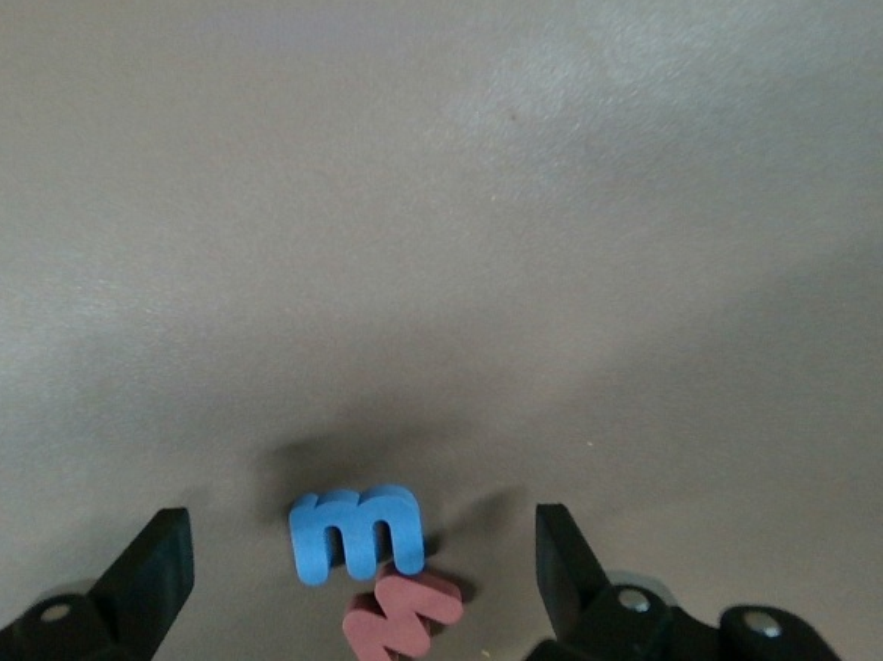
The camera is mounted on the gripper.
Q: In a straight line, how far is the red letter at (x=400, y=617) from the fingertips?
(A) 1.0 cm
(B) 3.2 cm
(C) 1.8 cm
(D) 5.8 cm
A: (B) 3.2 cm
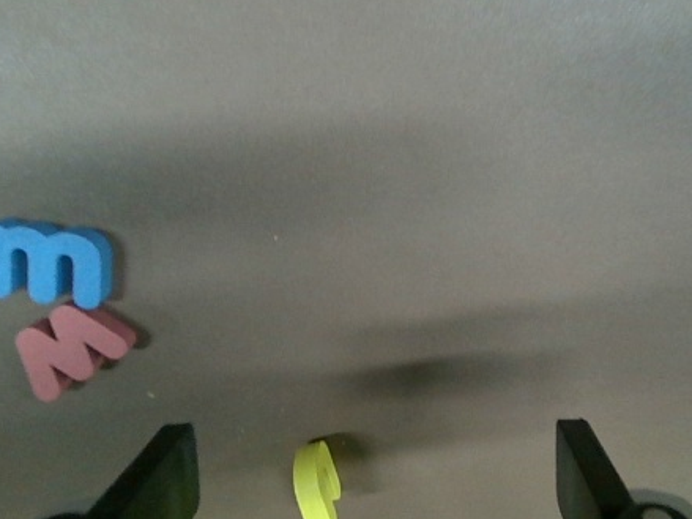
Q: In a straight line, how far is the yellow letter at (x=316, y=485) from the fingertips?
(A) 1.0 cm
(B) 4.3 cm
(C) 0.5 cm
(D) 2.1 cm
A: (B) 4.3 cm
